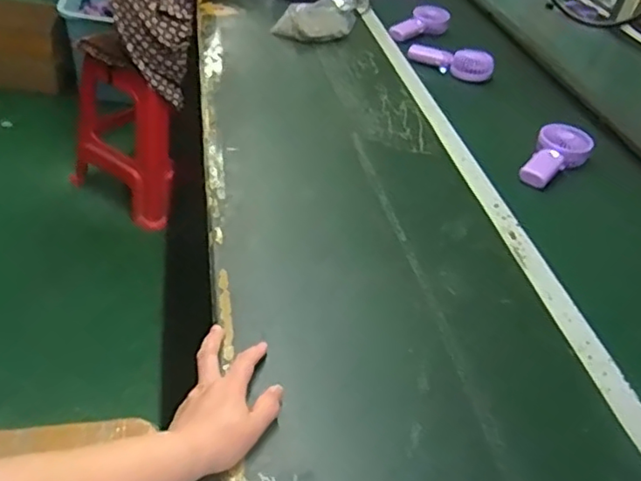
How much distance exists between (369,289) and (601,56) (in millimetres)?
1251

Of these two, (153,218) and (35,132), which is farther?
(35,132)

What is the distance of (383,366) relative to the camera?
0.616 metres

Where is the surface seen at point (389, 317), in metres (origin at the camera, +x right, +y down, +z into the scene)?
(0.077, 0.085, 0.670)

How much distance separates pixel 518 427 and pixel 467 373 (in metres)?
0.070

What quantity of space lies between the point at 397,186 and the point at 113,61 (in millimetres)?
1073

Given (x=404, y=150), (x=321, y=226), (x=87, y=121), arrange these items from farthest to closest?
(x=87, y=121)
(x=404, y=150)
(x=321, y=226)

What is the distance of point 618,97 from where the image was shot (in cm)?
157.8

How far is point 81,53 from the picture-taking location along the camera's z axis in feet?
5.465

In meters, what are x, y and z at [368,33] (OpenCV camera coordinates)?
(0.104, -0.451, 1.312)

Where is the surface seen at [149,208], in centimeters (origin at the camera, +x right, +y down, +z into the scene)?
(-51.7, -9.7, 181.9)

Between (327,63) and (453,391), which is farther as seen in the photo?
(327,63)

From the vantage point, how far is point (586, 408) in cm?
60.1

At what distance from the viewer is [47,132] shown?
2.088 m

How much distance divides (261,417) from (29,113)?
6.560 feet

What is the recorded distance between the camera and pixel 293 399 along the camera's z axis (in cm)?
57.4

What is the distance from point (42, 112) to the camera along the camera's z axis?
2.167 metres

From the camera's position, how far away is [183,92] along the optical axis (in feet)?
5.274

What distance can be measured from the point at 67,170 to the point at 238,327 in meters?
1.588

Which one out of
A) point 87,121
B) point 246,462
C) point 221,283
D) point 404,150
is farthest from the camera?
point 87,121

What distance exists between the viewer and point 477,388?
60.2 centimetres

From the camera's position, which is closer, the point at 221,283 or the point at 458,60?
the point at 221,283

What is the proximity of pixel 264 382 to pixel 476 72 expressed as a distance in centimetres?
92.1
